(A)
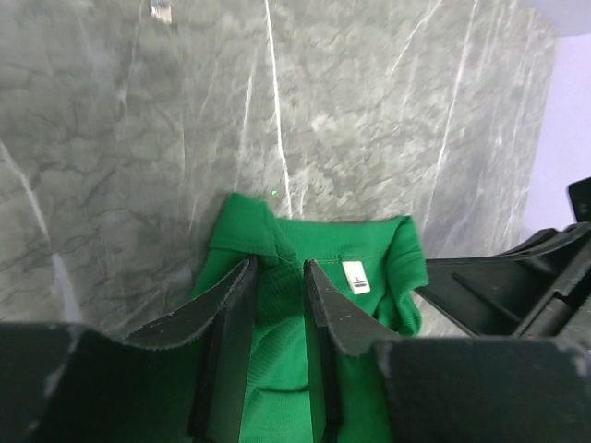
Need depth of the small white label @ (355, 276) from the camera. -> 20.3 centimetres.
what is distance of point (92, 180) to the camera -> 10.9 centimetres.
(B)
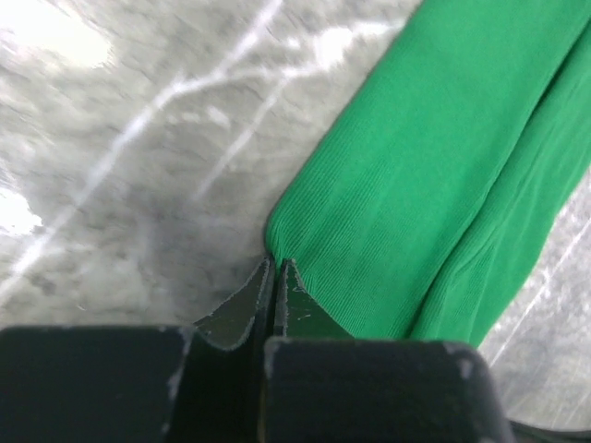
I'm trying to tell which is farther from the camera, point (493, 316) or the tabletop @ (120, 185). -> Point (493, 316).
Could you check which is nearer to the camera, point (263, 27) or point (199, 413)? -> Point (199, 413).
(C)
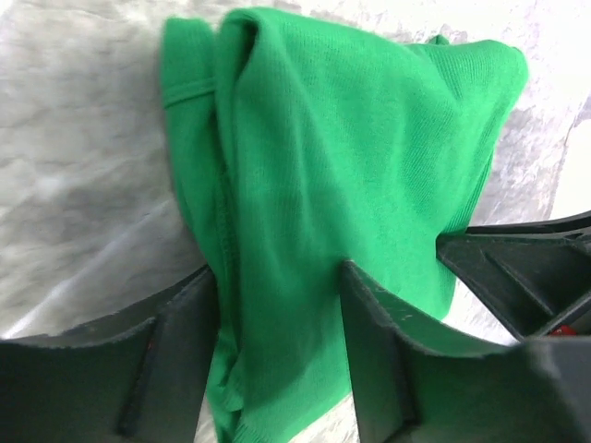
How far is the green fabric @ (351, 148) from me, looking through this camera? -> 14.3 centimetres.
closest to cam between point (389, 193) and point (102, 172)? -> Point (102, 172).
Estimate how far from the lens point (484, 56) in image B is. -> 17.8 centimetres.
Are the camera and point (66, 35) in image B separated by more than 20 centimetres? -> No.
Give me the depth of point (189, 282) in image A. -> 14.3 centimetres.
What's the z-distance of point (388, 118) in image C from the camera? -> 14.9 centimetres.
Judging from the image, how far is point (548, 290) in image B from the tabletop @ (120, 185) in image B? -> 32.0 centimetres.
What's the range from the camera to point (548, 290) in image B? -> 28.8 centimetres.
